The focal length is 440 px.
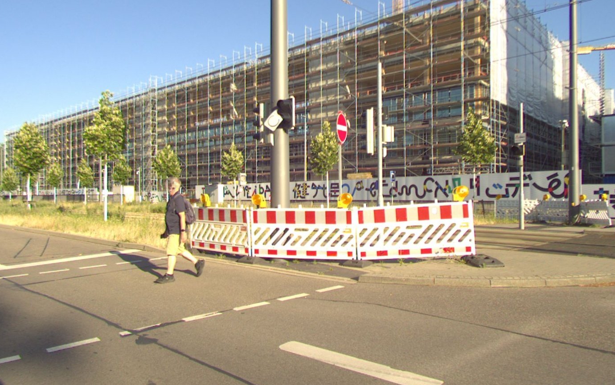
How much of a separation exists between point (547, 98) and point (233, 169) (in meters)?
43.1

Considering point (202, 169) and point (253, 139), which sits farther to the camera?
point (202, 169)

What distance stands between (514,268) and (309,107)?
172ft

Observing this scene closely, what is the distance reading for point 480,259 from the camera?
7637mm

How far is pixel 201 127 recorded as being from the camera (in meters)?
70.6

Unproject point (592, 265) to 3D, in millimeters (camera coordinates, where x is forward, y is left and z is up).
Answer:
(7462, -4689, -1159)

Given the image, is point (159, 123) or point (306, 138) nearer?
point (306, 138)

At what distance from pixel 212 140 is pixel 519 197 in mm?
48889

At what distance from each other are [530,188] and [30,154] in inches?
1267

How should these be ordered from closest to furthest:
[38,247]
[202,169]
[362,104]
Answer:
[38,247] < [362,104] < [202,169]

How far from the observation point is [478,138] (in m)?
23.5

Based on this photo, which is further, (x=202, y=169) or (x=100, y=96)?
(x=202, y=169)

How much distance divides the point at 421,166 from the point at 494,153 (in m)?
24.7

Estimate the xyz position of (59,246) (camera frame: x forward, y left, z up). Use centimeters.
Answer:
(1239, 699, -146)

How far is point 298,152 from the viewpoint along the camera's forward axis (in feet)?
194

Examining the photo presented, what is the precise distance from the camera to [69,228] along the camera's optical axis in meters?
16.1

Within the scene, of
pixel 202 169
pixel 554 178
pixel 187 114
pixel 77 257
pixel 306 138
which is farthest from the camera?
pixel 187 114

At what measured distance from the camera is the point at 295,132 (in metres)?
59.5

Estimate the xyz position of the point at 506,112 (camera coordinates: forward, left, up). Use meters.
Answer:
(47.89, -21.14, 8.28)

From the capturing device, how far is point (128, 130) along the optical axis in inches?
769

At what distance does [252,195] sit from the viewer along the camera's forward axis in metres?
55.2

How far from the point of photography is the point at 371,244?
11.6 metres

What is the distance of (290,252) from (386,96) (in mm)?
43436
